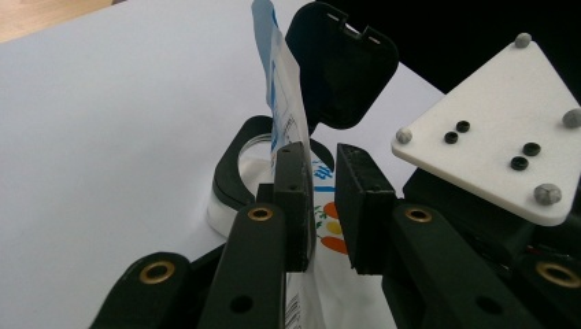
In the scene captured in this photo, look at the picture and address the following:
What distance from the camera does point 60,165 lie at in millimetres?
239

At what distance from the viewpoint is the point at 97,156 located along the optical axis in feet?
0.823

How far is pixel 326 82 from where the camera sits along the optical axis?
204 millimetres

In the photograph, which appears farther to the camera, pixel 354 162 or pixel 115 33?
pixel 115 33

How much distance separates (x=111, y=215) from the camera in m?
0.232

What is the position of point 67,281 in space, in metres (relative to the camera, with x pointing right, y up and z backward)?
(-0.153, -0.080, -0.202)

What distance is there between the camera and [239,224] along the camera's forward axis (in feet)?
0.227

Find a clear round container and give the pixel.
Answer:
(244, 170)

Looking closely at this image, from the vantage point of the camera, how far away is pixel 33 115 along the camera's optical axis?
0.827 ft

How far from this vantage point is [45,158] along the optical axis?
238mm

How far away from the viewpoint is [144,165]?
0.853 ft

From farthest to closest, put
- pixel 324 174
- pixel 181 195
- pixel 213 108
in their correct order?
1. pixel 213 108
2. pixel 181 195
3. pixel 324 174

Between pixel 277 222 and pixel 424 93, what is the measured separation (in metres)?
0.443

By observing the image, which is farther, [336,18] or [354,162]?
[336,18]

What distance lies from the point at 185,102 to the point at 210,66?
6.1 cm

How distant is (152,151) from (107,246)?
0.088 metres

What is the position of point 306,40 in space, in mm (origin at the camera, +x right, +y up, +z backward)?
(10, 80, -191)

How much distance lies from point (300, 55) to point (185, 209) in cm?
15.6
